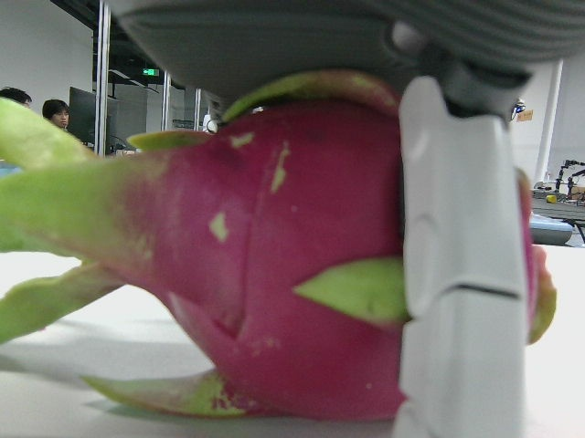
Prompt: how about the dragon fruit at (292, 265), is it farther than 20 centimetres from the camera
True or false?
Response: false

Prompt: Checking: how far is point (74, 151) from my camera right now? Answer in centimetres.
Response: 13.5

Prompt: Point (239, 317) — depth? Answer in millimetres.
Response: 95

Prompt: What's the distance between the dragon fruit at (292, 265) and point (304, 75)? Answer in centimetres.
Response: 4.2

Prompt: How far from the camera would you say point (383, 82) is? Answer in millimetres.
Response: 94

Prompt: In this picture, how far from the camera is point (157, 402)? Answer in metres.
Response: 0.131

